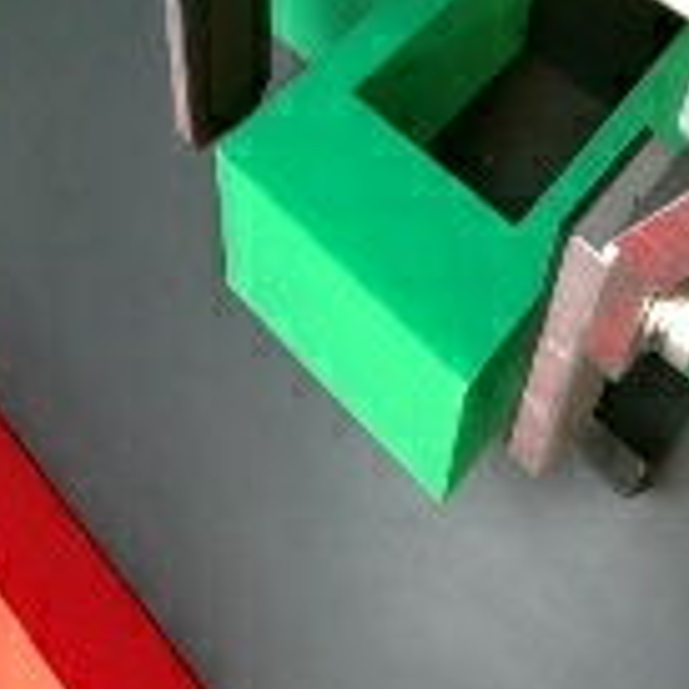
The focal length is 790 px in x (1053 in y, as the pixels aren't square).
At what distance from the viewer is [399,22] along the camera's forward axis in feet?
0.569

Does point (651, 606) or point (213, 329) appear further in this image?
point (213, 329)

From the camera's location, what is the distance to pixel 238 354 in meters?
0.257

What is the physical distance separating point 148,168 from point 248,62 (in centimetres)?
11.9

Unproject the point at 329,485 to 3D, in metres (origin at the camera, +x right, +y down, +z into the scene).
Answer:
(-0.005, 0.033, 0.241)

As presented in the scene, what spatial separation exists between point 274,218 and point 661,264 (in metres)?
0.070

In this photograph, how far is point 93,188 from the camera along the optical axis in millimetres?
288

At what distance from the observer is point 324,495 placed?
241mm

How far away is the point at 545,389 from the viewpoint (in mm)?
130

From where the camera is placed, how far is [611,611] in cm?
20.6

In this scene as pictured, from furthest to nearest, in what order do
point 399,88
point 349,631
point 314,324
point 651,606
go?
1. point 349,631
2. point 651,606
3. point 399,88
4. point 314,324

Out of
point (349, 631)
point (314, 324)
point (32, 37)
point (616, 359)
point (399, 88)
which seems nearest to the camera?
point (616, 359)

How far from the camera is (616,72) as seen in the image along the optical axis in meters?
0.204

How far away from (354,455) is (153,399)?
7.6 cm

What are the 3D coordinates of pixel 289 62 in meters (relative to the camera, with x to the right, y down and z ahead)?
(-0.018, -0.068, 0.259)

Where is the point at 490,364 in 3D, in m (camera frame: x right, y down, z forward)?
(0.025, 0.003, 0.135)

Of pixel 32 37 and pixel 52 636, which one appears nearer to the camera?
pixel 52 636

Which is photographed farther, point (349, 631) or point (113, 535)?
point (113, 535)

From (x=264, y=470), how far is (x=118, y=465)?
58mm

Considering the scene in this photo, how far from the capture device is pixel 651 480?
198 mm

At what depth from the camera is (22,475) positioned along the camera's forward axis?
0.276m

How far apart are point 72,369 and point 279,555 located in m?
0.098

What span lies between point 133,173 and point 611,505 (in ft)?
0.591
